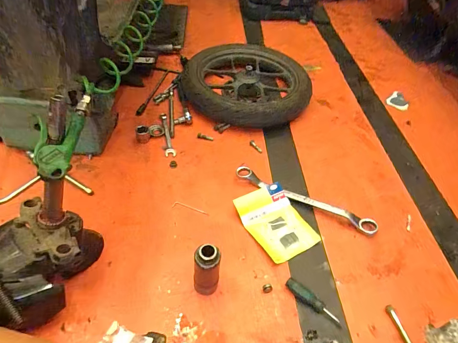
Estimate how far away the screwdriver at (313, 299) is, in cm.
64.2
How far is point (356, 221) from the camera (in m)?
0.814
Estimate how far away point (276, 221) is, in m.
0.759
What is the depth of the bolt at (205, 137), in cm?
98.3
